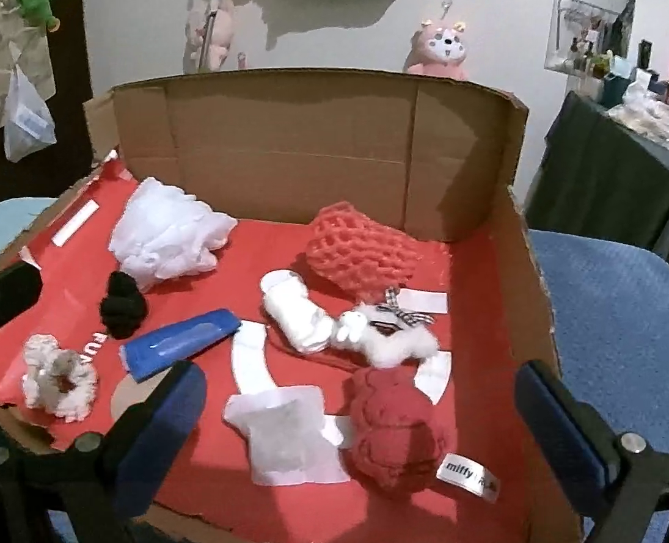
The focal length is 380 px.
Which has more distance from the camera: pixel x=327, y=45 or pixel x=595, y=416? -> Pixel x=327, y=45.
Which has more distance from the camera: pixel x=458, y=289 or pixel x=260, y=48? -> Pixel x=260, y=48.
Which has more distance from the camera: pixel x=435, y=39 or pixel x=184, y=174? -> Pixel x=435, y=39.
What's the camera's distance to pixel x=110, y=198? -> 308 mm.
